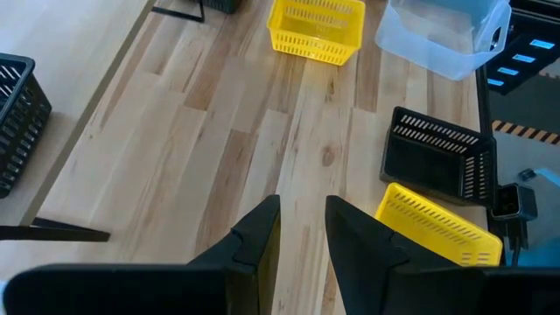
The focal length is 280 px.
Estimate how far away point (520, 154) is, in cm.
148.4
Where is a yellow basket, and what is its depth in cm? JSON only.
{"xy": [316, 26], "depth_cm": 53.0}
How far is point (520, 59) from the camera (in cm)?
66.3
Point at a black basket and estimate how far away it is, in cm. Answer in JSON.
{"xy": [438, 154], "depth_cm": 45.4}
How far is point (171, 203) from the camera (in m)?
0.384
